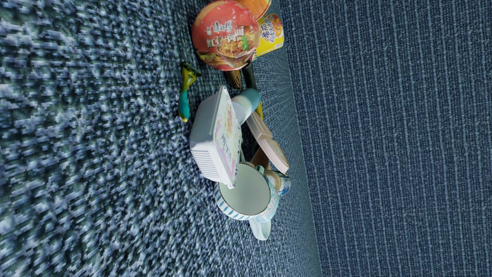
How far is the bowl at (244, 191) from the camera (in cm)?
72.0
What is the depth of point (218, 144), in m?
0.65
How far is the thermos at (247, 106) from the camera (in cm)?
90.9
